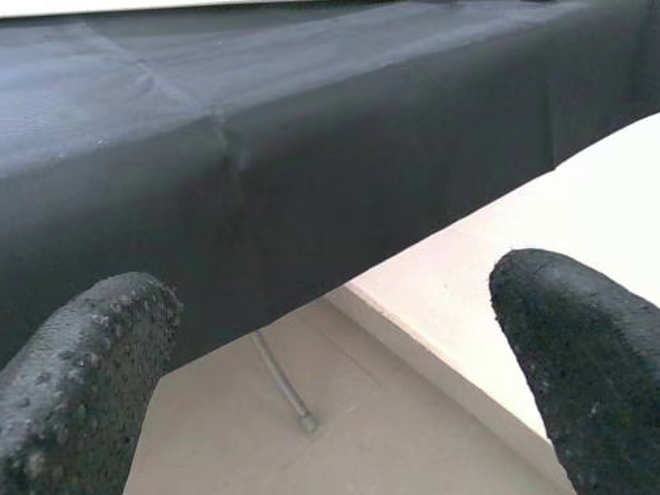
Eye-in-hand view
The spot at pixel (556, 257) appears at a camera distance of 93 mm.
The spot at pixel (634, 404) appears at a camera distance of 68 mm.
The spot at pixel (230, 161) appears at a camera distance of 225 mm.
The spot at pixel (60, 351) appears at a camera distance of 65 mm.
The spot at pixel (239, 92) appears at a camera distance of 244 mm.
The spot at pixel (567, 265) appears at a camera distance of 89 mm.
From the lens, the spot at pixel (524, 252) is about 99 mm away.
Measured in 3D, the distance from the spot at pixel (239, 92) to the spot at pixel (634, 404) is 214 mm.
